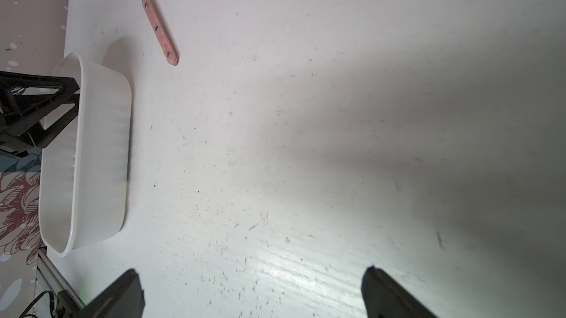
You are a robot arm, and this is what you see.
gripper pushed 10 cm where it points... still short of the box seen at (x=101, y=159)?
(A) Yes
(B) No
A
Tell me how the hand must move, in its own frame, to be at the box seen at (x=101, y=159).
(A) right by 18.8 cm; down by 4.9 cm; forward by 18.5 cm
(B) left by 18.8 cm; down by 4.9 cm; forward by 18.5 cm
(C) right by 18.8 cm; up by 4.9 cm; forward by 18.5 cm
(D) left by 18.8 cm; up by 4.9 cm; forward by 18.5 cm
B
